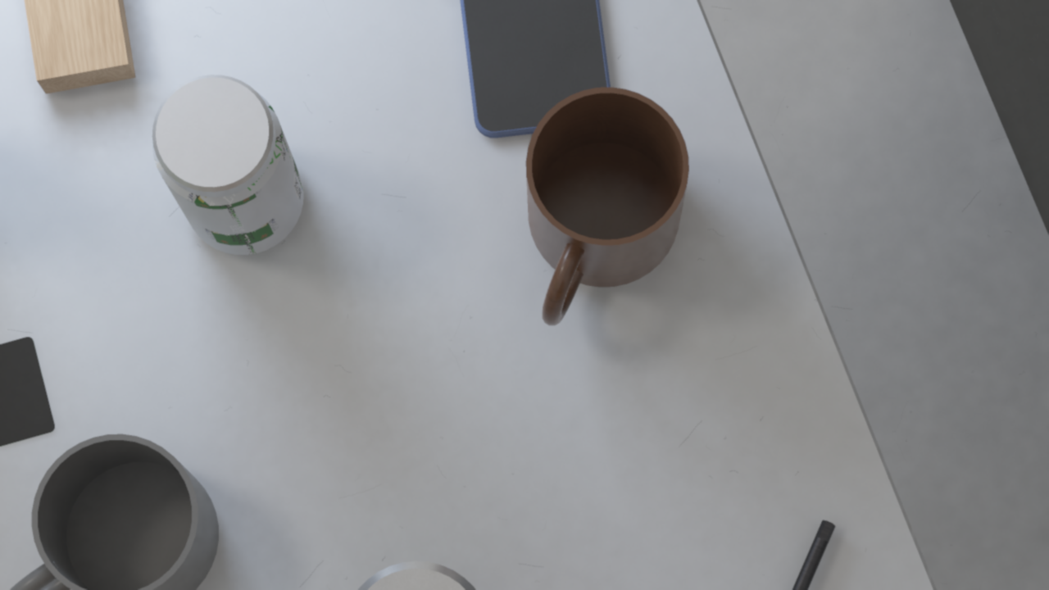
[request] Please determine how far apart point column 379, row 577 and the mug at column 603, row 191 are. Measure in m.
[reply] 0.27 m
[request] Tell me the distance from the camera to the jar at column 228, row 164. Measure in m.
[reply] 1.30 m
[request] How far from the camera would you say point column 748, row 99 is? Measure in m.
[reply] 2.33 m
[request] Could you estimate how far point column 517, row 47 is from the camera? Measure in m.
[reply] 1.45 m
